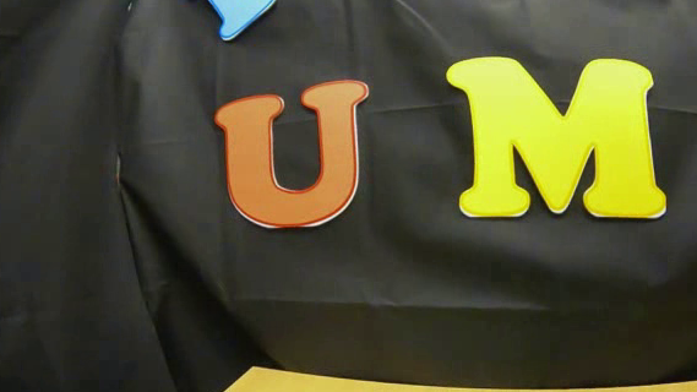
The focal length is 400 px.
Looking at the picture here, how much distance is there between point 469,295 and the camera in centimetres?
59.7

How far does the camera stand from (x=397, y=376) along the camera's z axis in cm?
64.8

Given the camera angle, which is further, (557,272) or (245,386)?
(245,386)

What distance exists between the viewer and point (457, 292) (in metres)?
0.605

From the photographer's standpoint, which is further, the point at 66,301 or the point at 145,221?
the point at 145,221

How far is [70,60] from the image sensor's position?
63.0cm

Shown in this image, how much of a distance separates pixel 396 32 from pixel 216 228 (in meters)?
0.539

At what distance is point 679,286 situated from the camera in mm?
468

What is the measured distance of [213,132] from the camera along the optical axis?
76.3 cm

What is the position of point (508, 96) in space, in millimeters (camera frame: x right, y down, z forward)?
(249, -192, 575)

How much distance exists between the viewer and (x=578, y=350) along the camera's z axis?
534 mm

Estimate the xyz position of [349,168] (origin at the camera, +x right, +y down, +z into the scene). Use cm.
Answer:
(0.2, -5.4, 66.9)

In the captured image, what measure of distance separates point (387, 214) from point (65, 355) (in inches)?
27.65

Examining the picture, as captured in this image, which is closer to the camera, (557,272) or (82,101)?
(557,272)

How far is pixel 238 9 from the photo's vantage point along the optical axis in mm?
743

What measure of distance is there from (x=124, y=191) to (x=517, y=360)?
0.857m

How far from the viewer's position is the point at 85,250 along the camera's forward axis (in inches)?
25.48

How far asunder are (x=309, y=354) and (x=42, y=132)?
0.744 m

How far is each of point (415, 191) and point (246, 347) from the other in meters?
0.517

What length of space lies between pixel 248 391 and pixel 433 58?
0.757 meters

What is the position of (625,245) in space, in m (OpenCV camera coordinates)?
(0.443, 0.062, 0.514)
